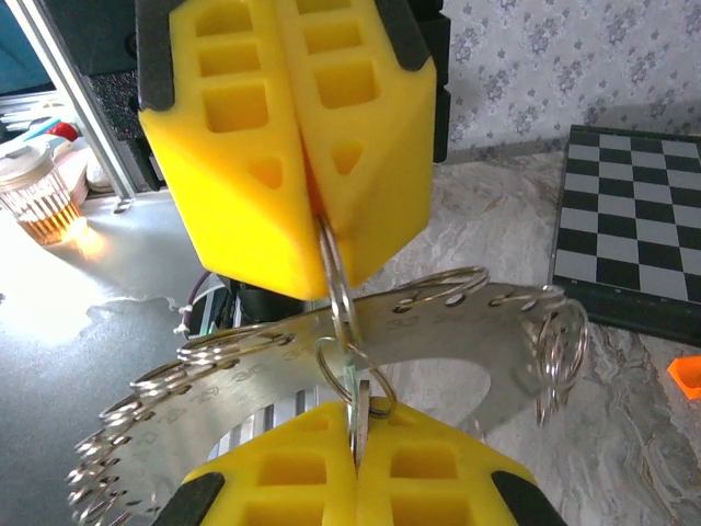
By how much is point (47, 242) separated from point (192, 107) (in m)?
0.69

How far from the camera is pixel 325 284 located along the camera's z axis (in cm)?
6.6

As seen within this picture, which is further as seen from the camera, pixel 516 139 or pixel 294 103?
pixel 516 139

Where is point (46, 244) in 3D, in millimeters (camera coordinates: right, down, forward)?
(-451, -27, 625)

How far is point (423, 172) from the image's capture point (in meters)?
0.08

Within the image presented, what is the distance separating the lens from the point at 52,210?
597mm

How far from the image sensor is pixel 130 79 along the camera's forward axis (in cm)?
11.2

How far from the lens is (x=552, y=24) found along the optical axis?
0.61m

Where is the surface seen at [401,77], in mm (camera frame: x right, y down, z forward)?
(8, -32, 72)

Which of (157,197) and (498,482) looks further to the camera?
(157,197)

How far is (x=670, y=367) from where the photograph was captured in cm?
39.0

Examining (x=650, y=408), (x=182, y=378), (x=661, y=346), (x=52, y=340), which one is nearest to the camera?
(x=182, y=378)

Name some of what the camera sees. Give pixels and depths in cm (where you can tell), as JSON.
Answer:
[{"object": "keys", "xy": [358, 403], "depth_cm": 7.9}, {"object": "keyring", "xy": [348, 327]}]

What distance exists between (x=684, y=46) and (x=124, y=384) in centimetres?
89.7

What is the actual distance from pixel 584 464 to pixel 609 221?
280 mm

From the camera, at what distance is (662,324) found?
410 millimetres

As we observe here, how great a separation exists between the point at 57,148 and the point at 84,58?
2.730ft

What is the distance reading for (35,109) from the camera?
0.96 meters
